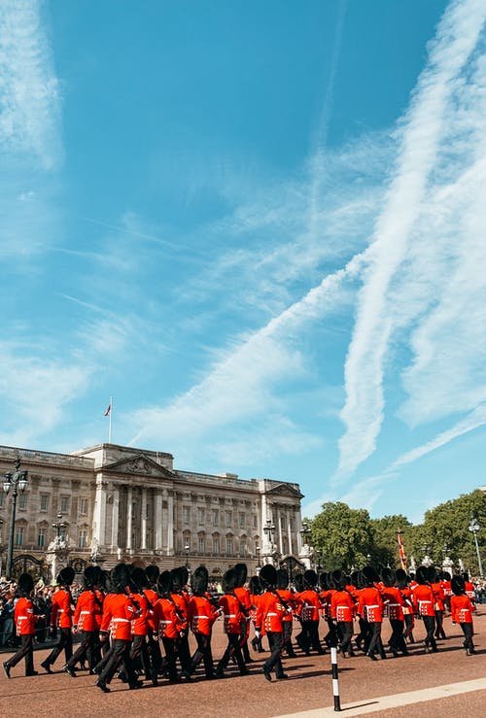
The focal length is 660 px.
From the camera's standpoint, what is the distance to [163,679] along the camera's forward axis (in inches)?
571

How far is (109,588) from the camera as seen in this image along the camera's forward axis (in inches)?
555

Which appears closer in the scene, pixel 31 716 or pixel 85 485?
pixel 31 716

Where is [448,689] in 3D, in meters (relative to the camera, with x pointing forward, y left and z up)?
(11.41, -3.55, -5.71)

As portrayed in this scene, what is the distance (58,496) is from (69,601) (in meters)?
59.0

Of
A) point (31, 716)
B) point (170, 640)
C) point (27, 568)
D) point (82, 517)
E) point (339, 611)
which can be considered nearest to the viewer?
point (31, 716)

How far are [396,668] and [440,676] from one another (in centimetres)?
179

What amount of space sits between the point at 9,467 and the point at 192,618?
192ft

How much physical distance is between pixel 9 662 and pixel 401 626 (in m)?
9.73

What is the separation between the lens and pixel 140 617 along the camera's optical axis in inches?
523

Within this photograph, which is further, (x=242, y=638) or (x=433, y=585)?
(x=433, y=585)

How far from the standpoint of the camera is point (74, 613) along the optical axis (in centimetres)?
1565

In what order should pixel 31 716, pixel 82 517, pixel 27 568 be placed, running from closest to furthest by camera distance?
pixel 31 716 → pixel 27 568 → pixel 82 517

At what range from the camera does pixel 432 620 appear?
17.6 m

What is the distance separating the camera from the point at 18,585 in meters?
16.1

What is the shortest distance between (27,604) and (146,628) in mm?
3612

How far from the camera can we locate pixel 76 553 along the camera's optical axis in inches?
2761

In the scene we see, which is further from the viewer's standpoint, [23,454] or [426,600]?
[23,454]

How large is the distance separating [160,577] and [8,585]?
561 inches

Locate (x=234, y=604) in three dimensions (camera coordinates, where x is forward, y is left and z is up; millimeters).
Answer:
(14695, 184, -5469)

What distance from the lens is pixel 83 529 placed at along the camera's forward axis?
72.9 metres

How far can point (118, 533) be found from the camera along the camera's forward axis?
74.6 m

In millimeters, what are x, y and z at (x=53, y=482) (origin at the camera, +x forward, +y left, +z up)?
(71938, 20583, -13440)
